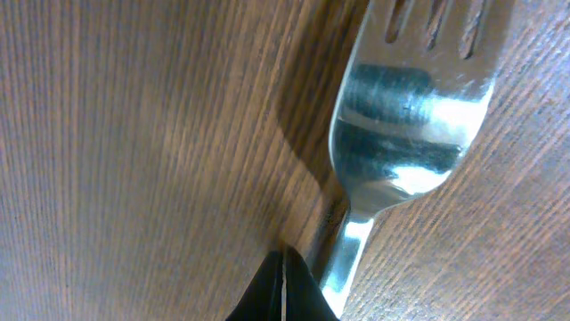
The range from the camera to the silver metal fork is 6.8 cm.
